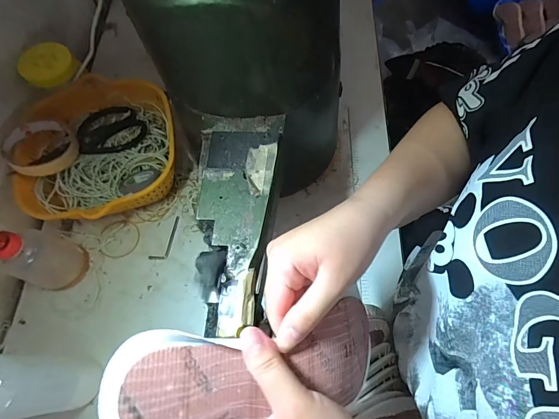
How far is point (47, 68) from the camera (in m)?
0.49
